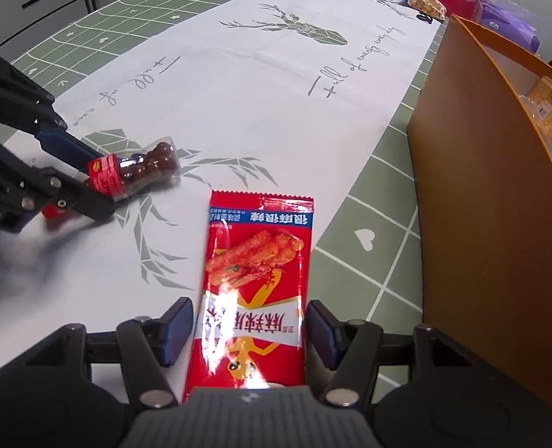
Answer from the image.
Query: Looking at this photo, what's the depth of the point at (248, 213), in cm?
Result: Roughly 17.8 cm.
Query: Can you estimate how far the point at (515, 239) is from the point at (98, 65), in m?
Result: Roughly 0.403 m.
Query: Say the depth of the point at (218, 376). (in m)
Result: Roughly 0.125 m.
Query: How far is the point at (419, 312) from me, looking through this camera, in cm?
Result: Roughly 17.3 cm.
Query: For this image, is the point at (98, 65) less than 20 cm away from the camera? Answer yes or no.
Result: No.
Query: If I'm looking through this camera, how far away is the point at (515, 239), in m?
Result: Roughly 0.102 m.
